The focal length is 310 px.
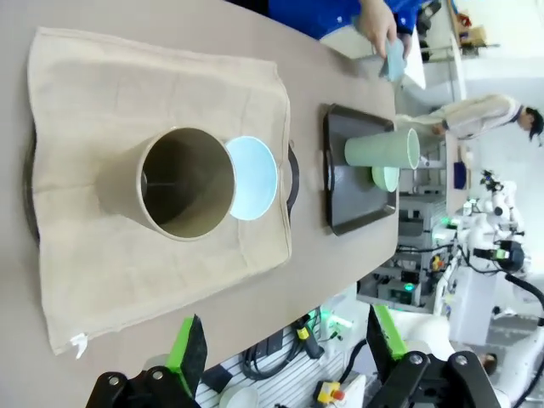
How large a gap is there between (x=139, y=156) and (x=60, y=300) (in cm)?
20.7

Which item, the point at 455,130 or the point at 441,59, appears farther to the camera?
the point at 441,59

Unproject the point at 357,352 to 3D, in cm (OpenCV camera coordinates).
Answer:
(33.7, 56.2, 108.4)

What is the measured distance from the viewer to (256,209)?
427mm

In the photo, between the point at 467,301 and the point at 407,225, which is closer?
the point at 467,301

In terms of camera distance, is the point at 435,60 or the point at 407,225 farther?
the point at 435,60

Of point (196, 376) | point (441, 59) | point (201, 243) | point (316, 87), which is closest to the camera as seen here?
point (196, 376)

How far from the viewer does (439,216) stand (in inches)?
92.81

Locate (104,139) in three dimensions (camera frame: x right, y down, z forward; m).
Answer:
(-0.192, -0.079, 0.314)

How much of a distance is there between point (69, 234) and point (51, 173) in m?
0.070

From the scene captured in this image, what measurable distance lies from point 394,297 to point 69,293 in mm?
3247

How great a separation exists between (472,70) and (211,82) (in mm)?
4341

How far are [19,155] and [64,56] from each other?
0.396 feet

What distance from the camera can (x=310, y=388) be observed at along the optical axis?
0.953 meters

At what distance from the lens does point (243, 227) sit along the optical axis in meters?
0.480

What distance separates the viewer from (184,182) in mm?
305

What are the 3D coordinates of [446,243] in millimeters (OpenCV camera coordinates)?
(1436, 287, 2234)

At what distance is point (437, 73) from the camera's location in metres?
3.707

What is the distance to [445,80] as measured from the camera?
11.886 feet

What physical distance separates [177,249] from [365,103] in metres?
0.651

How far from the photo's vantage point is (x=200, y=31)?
40.2cm

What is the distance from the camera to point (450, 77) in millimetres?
3507

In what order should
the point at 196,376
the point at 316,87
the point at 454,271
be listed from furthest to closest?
the point at 454,271
the point at 316,87
the point at 196,376
